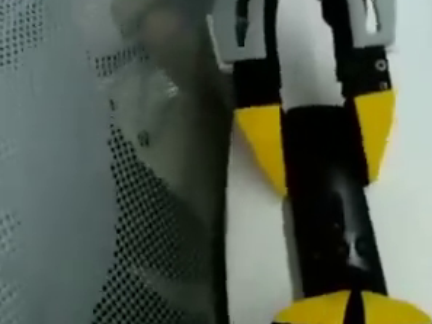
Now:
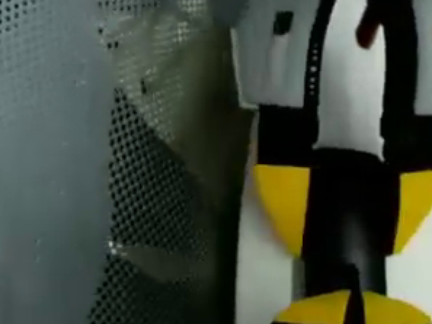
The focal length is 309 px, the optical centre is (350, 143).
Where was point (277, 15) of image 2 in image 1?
out of view
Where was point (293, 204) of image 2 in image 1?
[269, 136]
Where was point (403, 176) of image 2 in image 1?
[357, 99]
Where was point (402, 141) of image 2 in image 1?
[349, 71]
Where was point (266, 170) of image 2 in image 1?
[244, 113]
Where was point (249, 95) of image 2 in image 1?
[225, 57]
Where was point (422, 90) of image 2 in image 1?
[354, 30]
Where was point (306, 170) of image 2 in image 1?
[276, 108]
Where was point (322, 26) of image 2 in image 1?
[271, 0]
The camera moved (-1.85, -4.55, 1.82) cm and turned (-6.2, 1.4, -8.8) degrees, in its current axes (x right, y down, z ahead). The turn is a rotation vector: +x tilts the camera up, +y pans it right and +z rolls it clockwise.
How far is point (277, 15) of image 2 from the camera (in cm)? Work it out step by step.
Match in image 1: out of view, so can't triangulate
Depth by eye ≈ 9.5 cm
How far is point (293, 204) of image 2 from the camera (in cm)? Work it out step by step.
Match in image 1: (269, 136)
Lens distortion: small
Without the rotation = (269, 136) rotated by (6.2, -1.4, 8.8) degrees = (265, 89)
Shift in y = 89 - 204 = -115 px
Pixels from centre = 89 - 143 = -54 px
Depth = (focal length × move down - pixels from centre × move ahead) / shift = (309 × (-4.55) - (-54) × 1.82) / (-115) = (-1405.95 - (-98.28)) / (-115) = -1307.67 / (-115) = 11.4 cm
